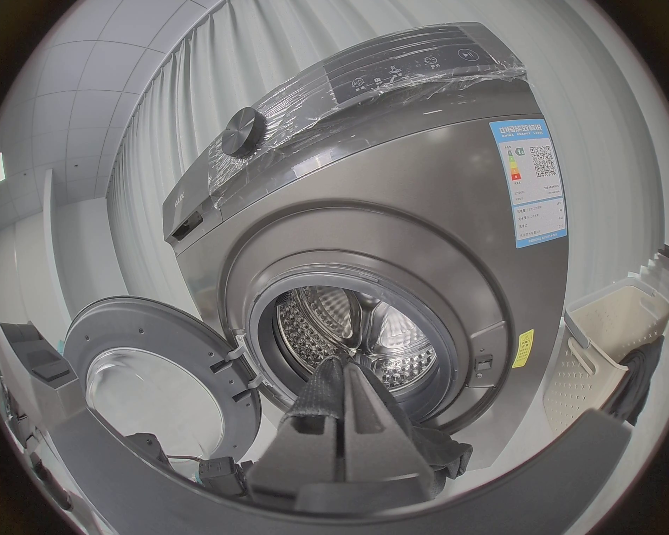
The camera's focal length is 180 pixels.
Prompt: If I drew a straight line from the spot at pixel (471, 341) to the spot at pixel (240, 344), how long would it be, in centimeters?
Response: Straight line: 38.0 centimeters.

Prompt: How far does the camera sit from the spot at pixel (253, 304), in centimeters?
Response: Maybe 26.0 centimeters.

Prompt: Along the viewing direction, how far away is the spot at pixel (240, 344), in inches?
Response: 12.7 inches.

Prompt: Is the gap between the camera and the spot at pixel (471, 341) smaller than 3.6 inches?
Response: no

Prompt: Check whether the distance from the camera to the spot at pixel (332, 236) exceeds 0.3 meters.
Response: no

